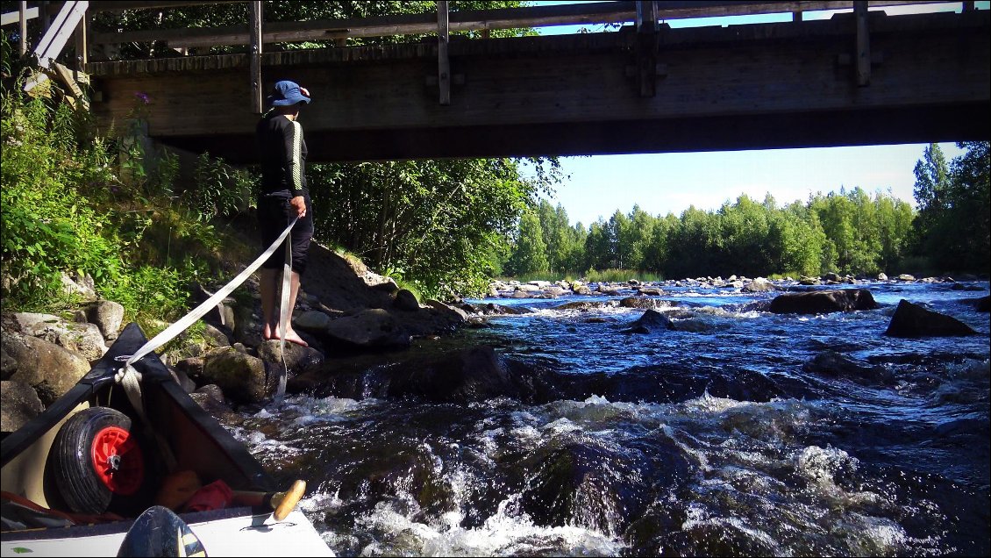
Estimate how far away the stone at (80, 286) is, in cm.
704.9
